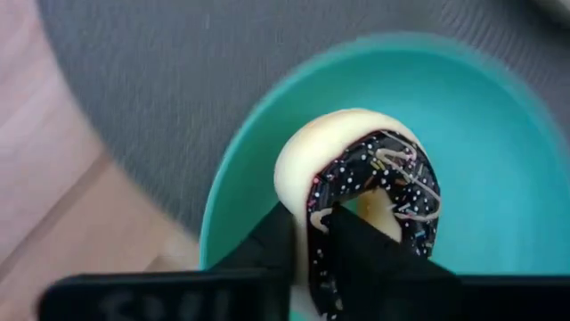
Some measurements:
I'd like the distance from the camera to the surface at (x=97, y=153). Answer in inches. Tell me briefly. Somewhere near 4.9 inches.
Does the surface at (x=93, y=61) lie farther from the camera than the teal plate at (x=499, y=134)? no
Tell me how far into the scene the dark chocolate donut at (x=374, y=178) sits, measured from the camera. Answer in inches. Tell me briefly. I'd say 3.9 inches.
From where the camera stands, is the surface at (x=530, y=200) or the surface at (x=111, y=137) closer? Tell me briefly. The surface at (x=111, y=137).
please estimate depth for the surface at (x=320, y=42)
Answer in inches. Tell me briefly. Looks like 6.0 inches.
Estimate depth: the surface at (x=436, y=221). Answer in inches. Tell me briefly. It's 4.3 inches away.
